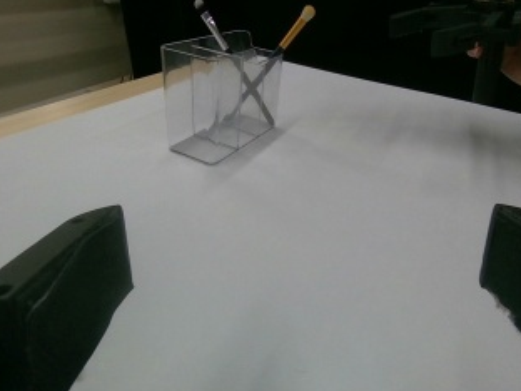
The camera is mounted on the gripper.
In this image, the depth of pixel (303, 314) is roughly 215 millimetres.
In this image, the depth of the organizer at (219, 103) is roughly 322 millimetres.
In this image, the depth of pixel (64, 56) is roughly 1504 millimetres.
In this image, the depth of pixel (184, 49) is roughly 338 millimetres.
